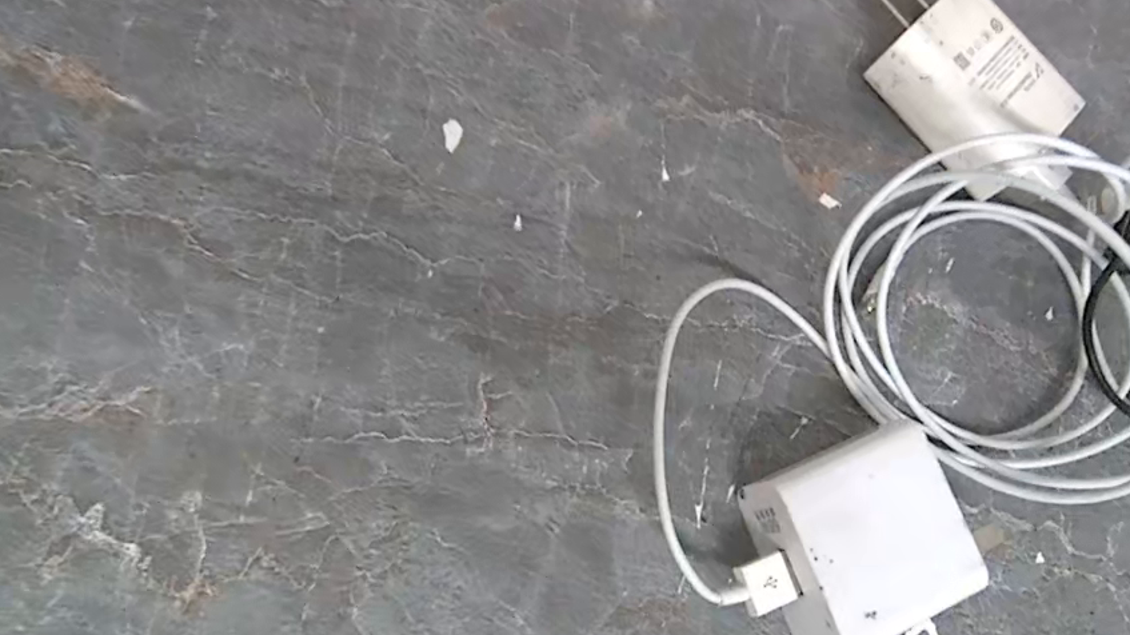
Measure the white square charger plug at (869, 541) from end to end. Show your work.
Physical size ≈ 5.3 cm
Edge pixels: (791, 576), (956, 503)
Size in the image = √((956 − 791)² + (576 − 503)²) = 180 px
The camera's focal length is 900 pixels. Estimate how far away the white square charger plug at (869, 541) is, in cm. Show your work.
Distance from the camera = focal length × physical size / size in the image = 900 × 5.3 / 180 = 26.5 cm
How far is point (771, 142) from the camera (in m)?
0.308
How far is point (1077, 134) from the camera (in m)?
0.334
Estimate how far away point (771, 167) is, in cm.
30.6
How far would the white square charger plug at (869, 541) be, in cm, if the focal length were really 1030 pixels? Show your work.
Distance from the camera = focal length × physical size / size in the image = 1030 × 5.3 / 180 = 30.3 cm
